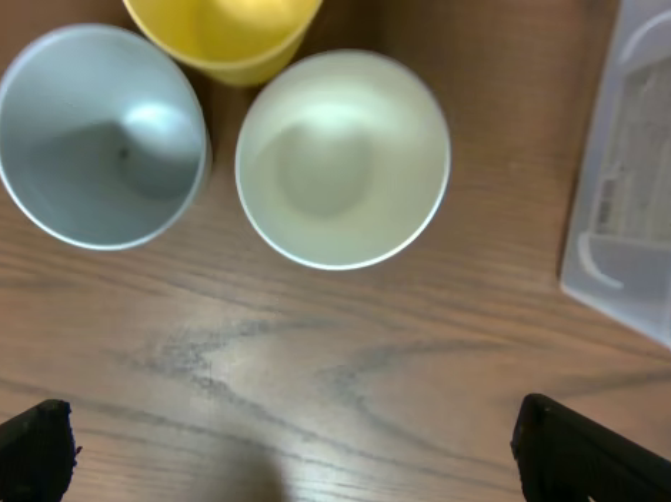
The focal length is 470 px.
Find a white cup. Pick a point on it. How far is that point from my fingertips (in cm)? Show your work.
Where the fingertips would meet: pixel (280, 421), depth ~ 9.5 cm
White cup: pixel (343, 144), depth ~ 24.2 cm
Forward = object depth - fingertip depth = 24.2 - 9.5 = 14.7 cm
Right of the fingertips ~ 3.1 cm
Down from the fingertips ~ -9.3 cm
Total distance = sqrt(forward**2 + right**2 + down**2) = sqrt(14.7**2 + 3.1**2 + (-9.3)**2) = 17.7 cm
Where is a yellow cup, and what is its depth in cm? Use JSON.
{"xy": [234, 37], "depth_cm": 23.8}
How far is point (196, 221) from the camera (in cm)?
25.2
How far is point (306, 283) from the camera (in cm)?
25.8
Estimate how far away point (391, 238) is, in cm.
18.5
